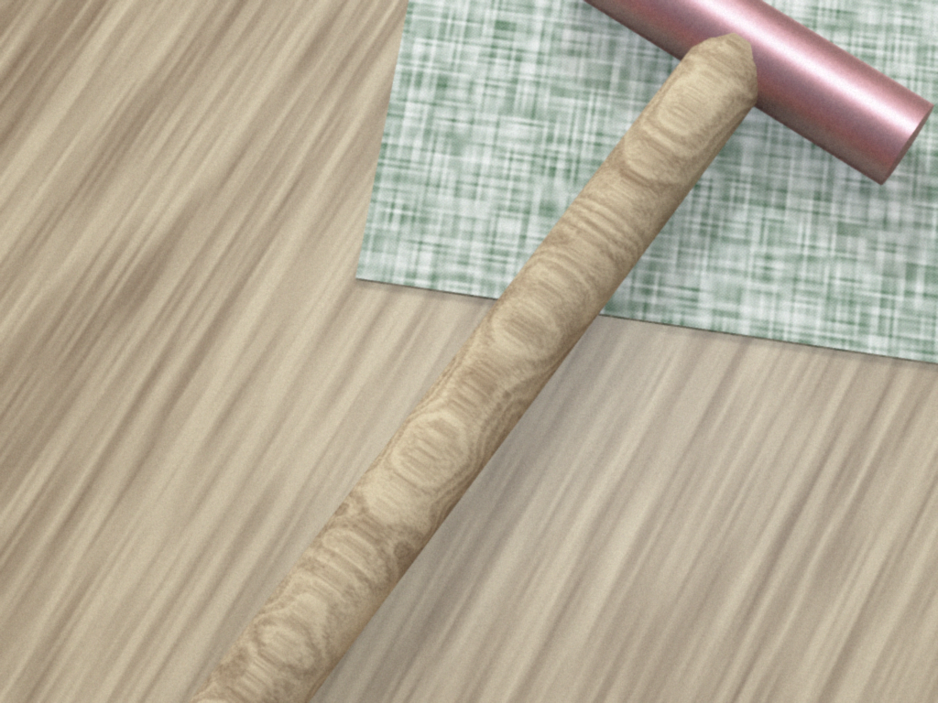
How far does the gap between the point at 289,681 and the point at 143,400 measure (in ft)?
0.322

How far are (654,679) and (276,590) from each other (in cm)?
10.3

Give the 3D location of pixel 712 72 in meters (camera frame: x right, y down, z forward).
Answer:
(0.069, -0.079, 0.525)

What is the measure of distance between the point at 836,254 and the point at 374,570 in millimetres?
164

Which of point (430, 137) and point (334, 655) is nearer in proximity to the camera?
point (334, 655)

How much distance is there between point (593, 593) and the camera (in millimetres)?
502

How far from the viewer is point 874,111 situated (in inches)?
20.49

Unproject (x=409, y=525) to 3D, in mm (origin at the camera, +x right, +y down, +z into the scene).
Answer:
(-16, 45, 483)

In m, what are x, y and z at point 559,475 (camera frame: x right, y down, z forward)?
(0.025, 0.034, 0.513)

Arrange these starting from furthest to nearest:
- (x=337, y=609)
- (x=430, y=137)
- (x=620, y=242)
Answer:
(x=430, y=137), (x=620, y=242), (x=337, y=609)

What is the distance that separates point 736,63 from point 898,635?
0.541 ft

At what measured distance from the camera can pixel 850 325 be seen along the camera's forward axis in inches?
20.74

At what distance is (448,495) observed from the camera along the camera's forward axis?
0.489m

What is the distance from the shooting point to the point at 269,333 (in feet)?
1.731

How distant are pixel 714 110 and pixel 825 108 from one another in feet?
0.104

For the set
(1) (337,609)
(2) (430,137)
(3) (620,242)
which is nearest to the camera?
(1) (337,609)

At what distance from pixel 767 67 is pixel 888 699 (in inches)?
7.02

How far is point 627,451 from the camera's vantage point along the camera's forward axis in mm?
516

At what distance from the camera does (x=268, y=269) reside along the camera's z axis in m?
0.534

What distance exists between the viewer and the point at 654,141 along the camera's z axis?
1.700ft

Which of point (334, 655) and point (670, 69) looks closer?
point (334, 655)

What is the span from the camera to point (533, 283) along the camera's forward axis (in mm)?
505
